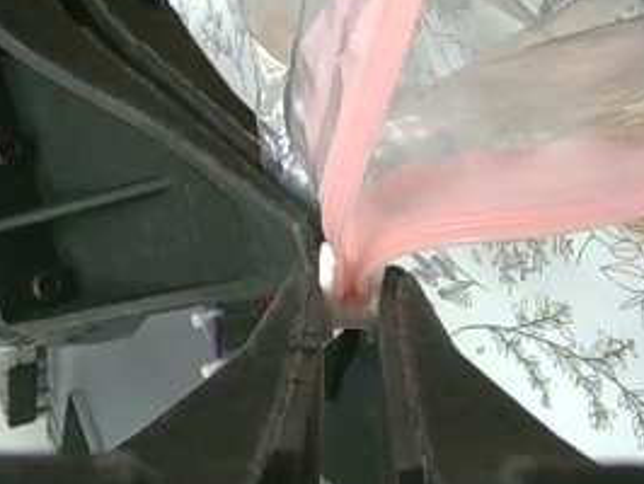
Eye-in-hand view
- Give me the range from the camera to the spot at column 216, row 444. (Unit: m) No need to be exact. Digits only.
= 0.08
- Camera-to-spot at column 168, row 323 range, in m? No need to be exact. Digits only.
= 0.63
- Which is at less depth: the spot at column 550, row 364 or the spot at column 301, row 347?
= spot at column 301, row 347
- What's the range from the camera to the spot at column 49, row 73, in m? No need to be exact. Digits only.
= 0.18
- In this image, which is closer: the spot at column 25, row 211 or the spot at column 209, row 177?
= spot at column 209, row 177
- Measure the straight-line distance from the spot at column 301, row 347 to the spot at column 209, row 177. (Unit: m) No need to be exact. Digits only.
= 0.06
